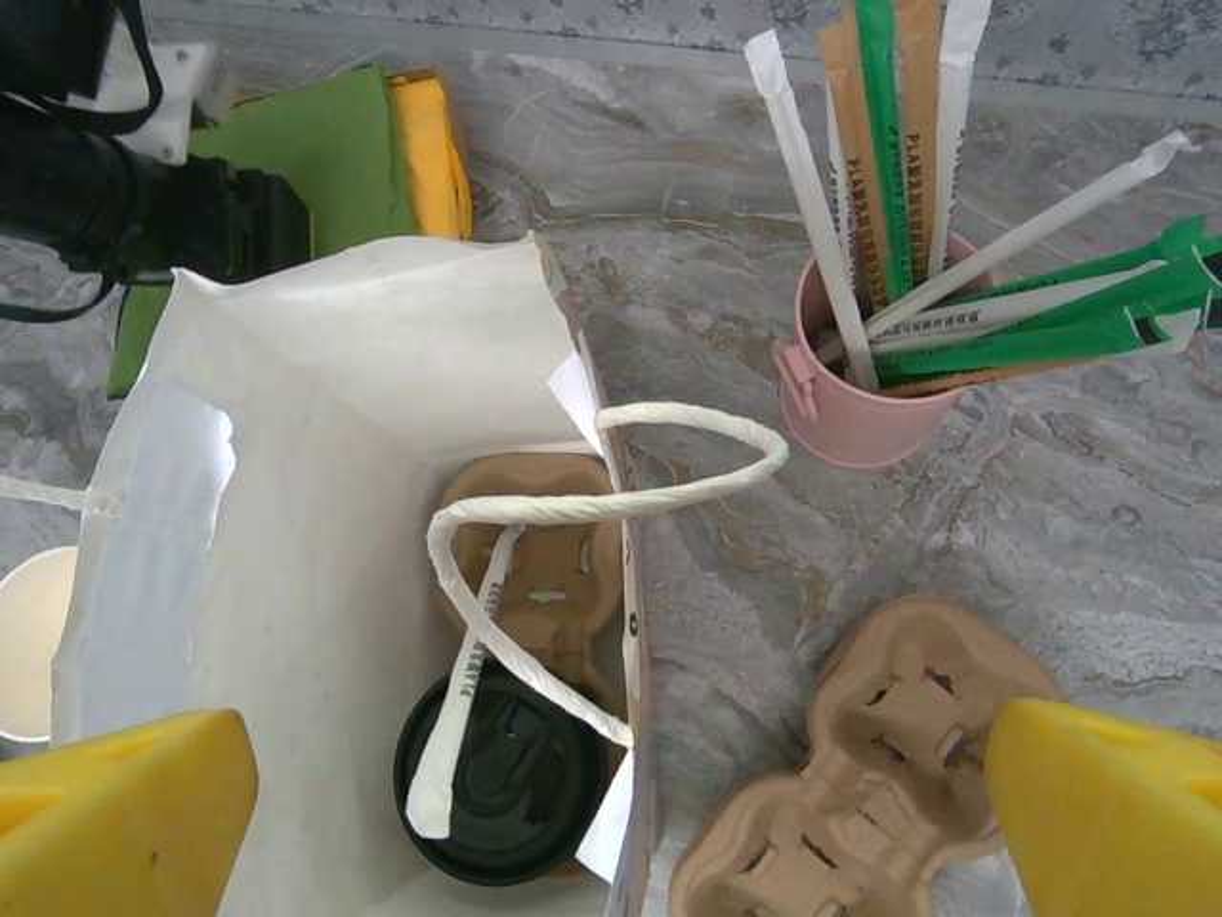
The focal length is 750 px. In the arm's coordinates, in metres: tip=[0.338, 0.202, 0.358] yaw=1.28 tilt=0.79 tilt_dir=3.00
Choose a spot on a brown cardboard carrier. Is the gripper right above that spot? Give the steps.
Brown cardboard carrier: pixel (545, 554)
Where the gripper would land: (714, 721)
Error right in the image ≈ -0.094 m
Error up in the image ≈ 0.096 m
Image right, in the arm's axes = (cos(yaw), sin(yaw)) = (cos(1.28), sin(1.28)) = (0.287, 0.958)
Image up, in the arm's axes = (-sin(yaw), cos(yaw)) = (-0.958, 0.287)
Move = error right × image right + error up × image up = -0.094 × (0.287, 0.958) + 0.096 × (-0.958, 0.287) = (-0.119, -0.062) m
Goal = tip + move = (0.338, 0.202) + (-0.119, -0.062) = (0.219, 0.140) m
Distance to move = √((-0.119)² + (-0.062)²) = 0.134 m
Lined up (within 0.02 m)? 0.134 ≥ 0.02, so no
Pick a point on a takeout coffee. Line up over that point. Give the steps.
Takeout coffee: pixel (526, 784)
Where the gripper would land: (714, 721)
Error right in the image ≈ -0.072 m
Error up in the image ≈ -0.022 m
Image right, in the arm's axes = (cos(yaw), sin(yaw)) = (cos(1.28), sin(1.28)) = (0.287, 0.958)
Image up, in the arm's axes = (-sin(yaw), cos(yaw)) = (-0.958, 0.287)
Move = error right × image right + error up × image up = -0.072 × (0.287, 0.958) + (-0.022) × (-0.958, 0.287) = (0.000, -0.075) m
Goal = tip + move = (0.338, 0.202) + (0.000, -0.075) = (0.338, 0.127) m
Distance to move = √(0.000² + (-0.075)²) = 0.075 m
Lined up before moving (within 0.02 m)? 0.075 ≥ 0.02, so no
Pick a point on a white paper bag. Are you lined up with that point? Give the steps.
White paper bag: pixel (325, 478)
Where the gripper would land: (714, 721)
Error right in the image ≈ -0.150 m
Error up in the image ≈ 0.099 m
Image right, in the arm's axes = (cos(yaw), sin(yaw)) = (cos(1.28), sin(1.28)) = (0.287, 0.958)
Image up, in the arm's axes = (-sin(yaw), cos(yaw)) = (-0.958, 0.287)
Move = error right × image right + error up × image up = -0.150 × (0.287, 0.958) + 0.099 × (-0.958, 0.287) = (-0.138, -0.115) m
Goal = tip + move = (0.338, 0.202) + (-0.138, -0.115) = (0.200, 0.087) m
Distance to move = √((-0.138)² + (-0.115)²) = 0.180 m
Lined up (within 0.02 m)? 0.180 ≥ 0.02, so no
